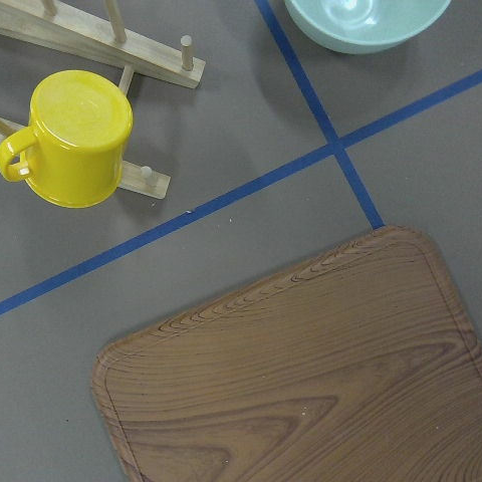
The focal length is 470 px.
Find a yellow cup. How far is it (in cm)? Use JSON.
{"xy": [73, 141], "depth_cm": 29.0}
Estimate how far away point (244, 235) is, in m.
0.393
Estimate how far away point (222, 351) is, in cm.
37.5
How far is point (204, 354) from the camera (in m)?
0.376
